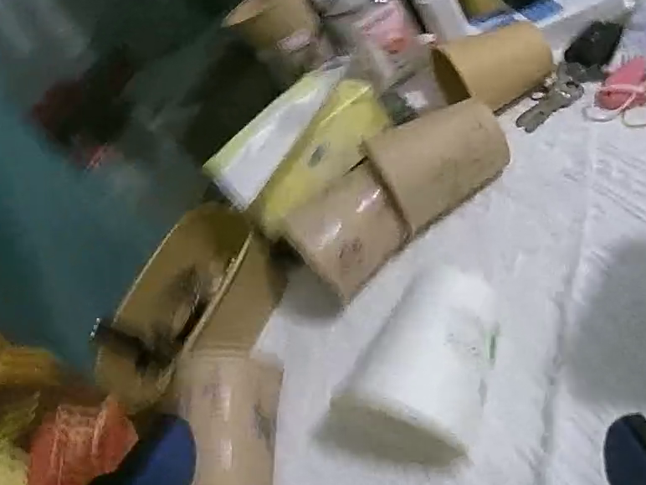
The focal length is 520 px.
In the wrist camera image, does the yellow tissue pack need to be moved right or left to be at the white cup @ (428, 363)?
right

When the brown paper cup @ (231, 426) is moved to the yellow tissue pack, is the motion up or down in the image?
up

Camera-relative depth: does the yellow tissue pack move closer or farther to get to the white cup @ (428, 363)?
closer

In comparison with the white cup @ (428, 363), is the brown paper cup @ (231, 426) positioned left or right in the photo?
left

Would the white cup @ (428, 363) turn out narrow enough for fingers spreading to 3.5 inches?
yes

